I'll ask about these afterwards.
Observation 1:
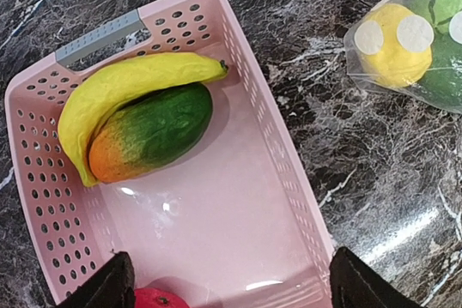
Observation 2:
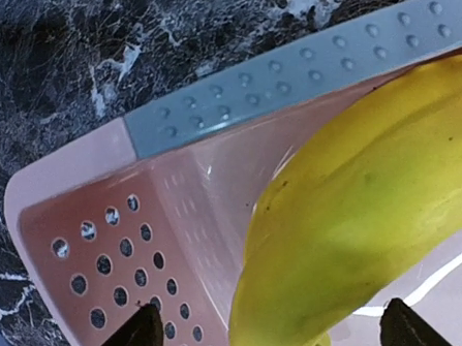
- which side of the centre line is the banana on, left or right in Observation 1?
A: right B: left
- B
